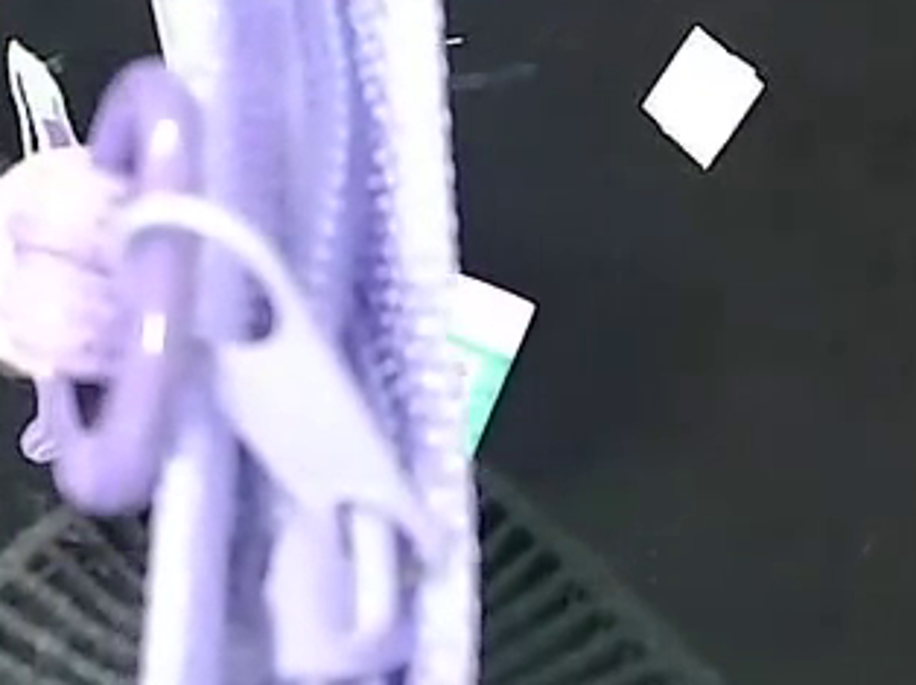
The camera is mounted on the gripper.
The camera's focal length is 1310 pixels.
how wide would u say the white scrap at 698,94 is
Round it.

0.02 meters.

